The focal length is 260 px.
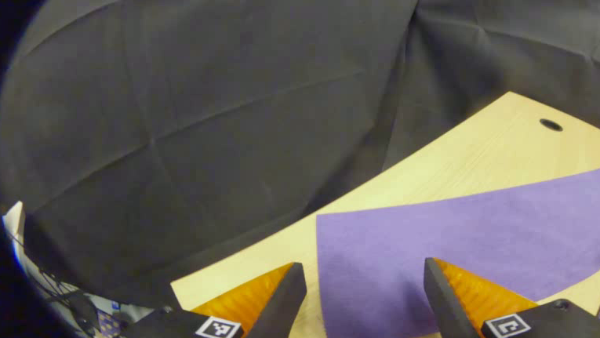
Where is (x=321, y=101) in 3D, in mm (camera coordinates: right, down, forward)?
(62, -235, 746)

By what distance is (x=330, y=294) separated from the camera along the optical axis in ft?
0.56

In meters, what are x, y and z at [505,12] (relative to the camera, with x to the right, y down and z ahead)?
(0.550, -0.521, 0.396)

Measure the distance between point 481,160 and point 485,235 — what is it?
14.1cm

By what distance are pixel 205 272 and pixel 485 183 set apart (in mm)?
311

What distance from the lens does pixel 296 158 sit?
0.80m

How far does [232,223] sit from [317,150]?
0.40 metres

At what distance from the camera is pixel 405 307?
0.15 m

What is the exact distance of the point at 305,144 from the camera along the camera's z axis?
31.18 inches

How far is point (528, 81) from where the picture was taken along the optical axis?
1.441 ft

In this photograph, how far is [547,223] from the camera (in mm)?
157

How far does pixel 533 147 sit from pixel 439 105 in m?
0.60

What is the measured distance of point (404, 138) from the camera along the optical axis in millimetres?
993

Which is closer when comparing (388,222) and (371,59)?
(388,222)

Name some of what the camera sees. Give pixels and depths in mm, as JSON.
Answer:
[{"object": "bench", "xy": [491, 143], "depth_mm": 293}, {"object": "flat purple sleeve", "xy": [483, 245], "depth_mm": 169}]

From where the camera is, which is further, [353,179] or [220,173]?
[353,179]

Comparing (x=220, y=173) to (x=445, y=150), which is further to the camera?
(x=220, y=173)

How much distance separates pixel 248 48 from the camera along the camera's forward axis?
56.8cm
